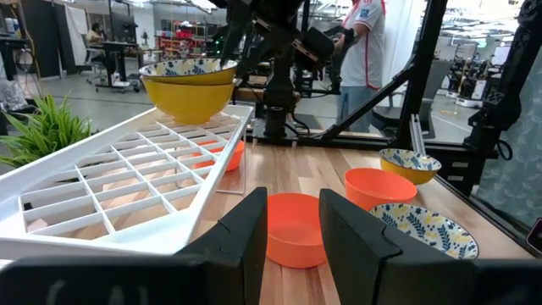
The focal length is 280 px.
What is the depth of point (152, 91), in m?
0.321
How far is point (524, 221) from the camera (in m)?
1.854
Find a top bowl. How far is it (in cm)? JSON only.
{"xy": [212, 75], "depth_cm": 31.6}
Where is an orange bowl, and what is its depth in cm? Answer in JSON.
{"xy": [296, 251], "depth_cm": 31.5}
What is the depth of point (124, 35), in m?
3.713
